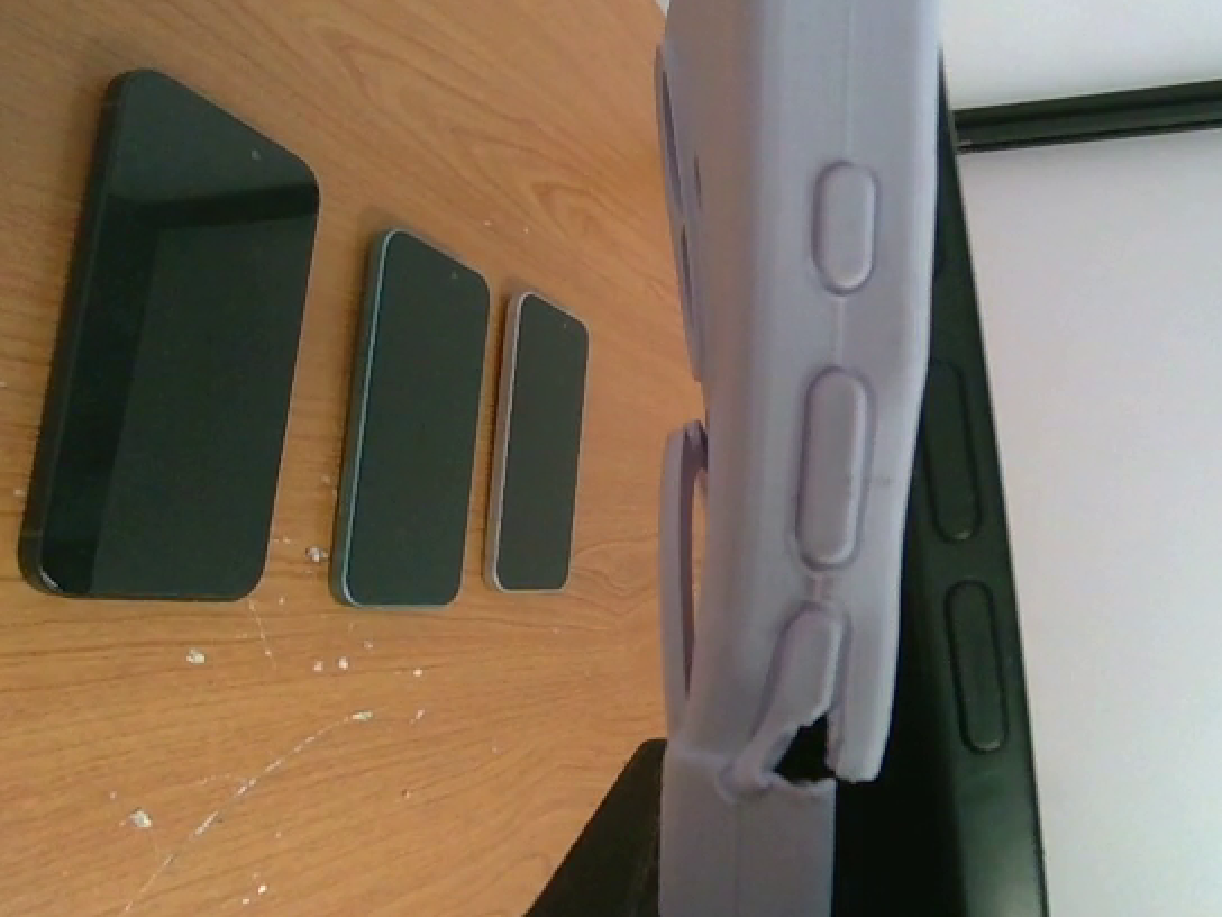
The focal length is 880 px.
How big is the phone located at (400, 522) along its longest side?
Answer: 14.6 cm.
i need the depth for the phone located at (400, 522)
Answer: 34.6 cm.
